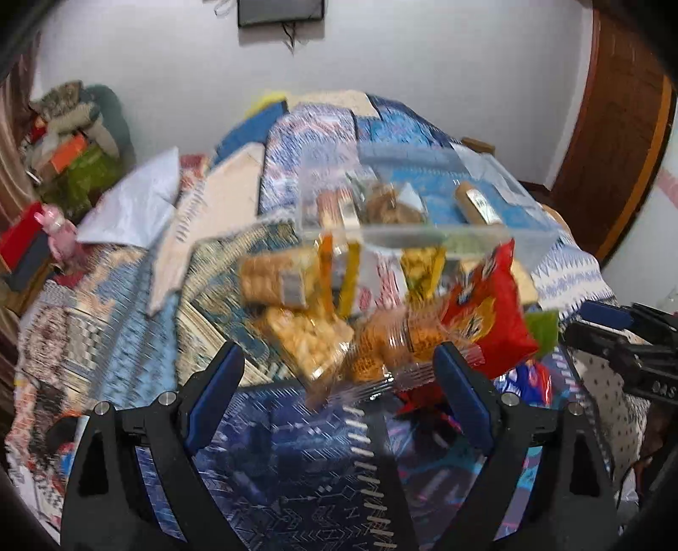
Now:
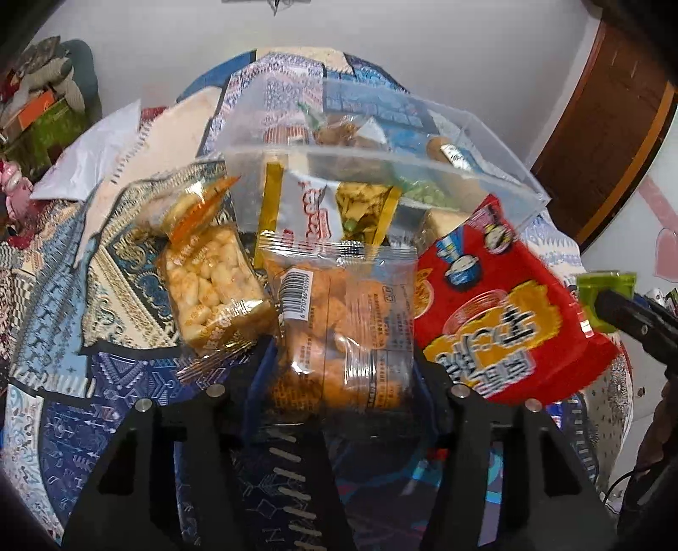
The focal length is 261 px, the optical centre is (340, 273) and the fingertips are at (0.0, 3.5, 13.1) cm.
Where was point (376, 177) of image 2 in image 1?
[426, 241]
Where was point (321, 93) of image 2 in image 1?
[355, 144]
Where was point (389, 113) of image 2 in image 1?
[418, 157]
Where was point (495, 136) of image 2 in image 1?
[512, 177]
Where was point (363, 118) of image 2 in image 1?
[400, 184]
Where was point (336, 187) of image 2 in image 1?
[400, 255]
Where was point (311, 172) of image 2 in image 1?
[380, 245]
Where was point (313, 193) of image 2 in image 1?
[384, 260]
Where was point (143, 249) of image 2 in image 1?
[226, 303]
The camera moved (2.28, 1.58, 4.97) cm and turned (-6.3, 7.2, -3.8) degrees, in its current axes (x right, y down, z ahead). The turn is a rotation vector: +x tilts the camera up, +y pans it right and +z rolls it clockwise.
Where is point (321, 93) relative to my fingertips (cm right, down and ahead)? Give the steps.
Same point in image 1: (355, 144)
Lens distortion: too large to triangulate
Depth by eye ≈ 22.3 cm
Right of the camera ≈ -1.9 cm
Down from the camera ≈ -18.7 cm
Offset = (right, down, depth) - fingertips = (-1.9, -18.7, 22.3) - (0.0, 3.5, 13.1) = (-1.9, -22.2, 9.2) cm
Would closing now pinch that exact spot? no
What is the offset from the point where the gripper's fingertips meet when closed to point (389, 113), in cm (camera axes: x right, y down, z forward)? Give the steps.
Same point in image 1: (418, 157)
Lens distortion: too large to triangulate
Depth by eye ≈ 24.9 cm
Right of the camera ≈ 5.5 cm
Down from the camera ≈ -17.9 cm
Offset = (right, down, depth) - fingertips = (5.5, -17.9, 24.9) - (0.0, 3.5, 13.1) = (5.5, -21.4, 11.8) cm
Would closing now pinch that exact spot? no
